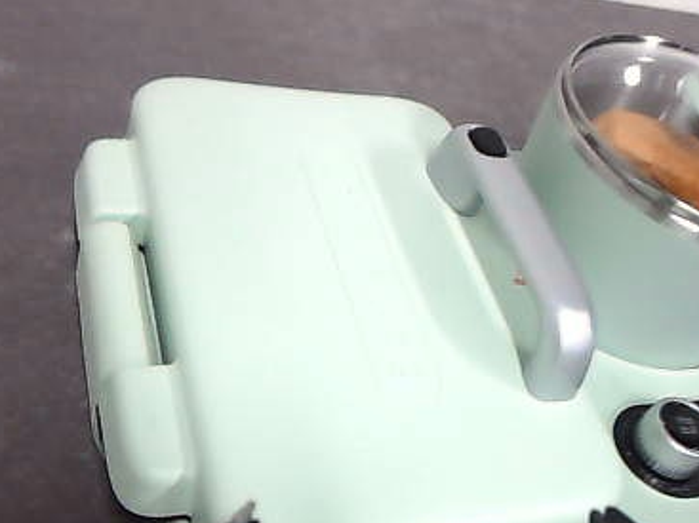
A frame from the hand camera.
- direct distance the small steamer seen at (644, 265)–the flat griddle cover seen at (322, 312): 5.9 in
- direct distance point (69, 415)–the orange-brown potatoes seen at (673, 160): 11.7 in
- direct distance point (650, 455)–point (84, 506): 9.4 in
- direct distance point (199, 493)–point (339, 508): 1.8 in
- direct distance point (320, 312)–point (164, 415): 2.9 in
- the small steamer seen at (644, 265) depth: 15.0 in
